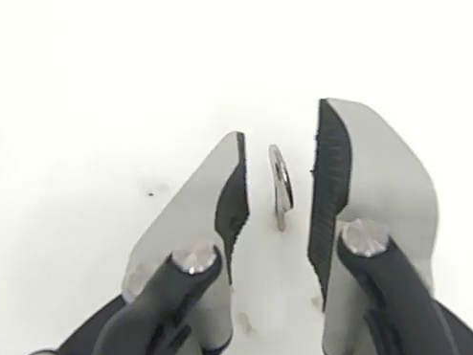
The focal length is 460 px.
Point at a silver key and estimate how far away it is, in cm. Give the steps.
Location: (281, 185)
Edge pixels: (277, 145), (286, 222)
Apparent size = sqrt((286 - 277)^2 + (222 - 145)^2) = 78 px
Actual size: about 2.5 cm
Distance = focal length * actual size / apparent size = 460 * 2.5 / 78 = 14.7 cm
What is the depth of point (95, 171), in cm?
14.3
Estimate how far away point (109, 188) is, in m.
0.142
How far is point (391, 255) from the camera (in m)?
0.080
